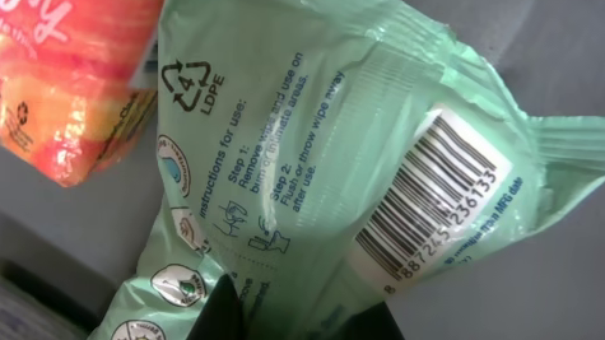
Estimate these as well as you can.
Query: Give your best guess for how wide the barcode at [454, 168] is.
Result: Something like 1.4 cm.
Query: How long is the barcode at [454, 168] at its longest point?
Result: Best guess, 2.8 cm.
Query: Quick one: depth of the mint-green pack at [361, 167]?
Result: Its depth is about 6.7 cm.
